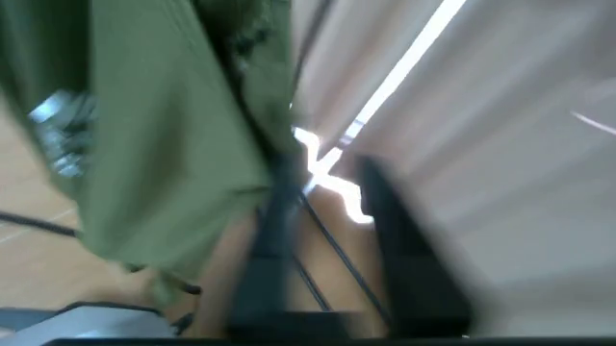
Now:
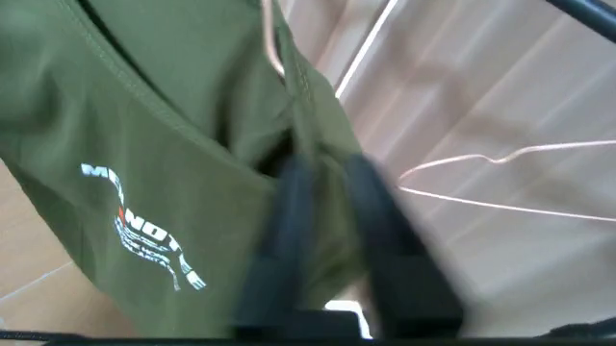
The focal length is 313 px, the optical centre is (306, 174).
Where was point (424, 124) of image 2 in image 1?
[562, 60]
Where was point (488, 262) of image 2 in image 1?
[599, 240]
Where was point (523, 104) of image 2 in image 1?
out of view
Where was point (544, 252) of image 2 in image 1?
out of view
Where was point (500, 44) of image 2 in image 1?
out of view
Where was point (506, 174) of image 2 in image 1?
out of view
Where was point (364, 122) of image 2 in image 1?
[474, 56]
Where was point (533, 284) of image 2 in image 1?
out of view
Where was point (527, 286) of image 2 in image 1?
out of view
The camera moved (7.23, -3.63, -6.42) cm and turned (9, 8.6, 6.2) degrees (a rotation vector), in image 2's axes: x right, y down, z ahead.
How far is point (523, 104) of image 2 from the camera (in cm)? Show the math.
Same point in image 1: out of view, so can't triangulate
Depth by eye ~ 54.4 cm
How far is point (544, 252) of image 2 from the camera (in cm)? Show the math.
Same point in image 1: out of view, so can't triangulate
Depth by eye ~ 65.7 cm
